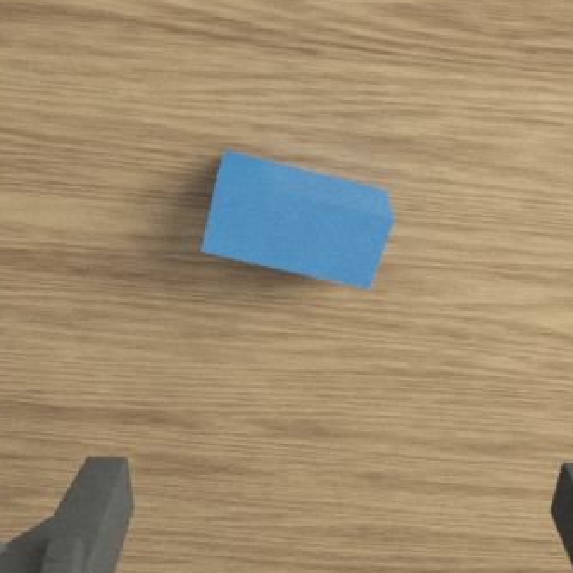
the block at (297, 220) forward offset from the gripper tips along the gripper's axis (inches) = 5.5
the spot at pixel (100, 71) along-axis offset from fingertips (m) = 0.169
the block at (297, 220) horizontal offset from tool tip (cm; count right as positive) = -1.2
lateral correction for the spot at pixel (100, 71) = left
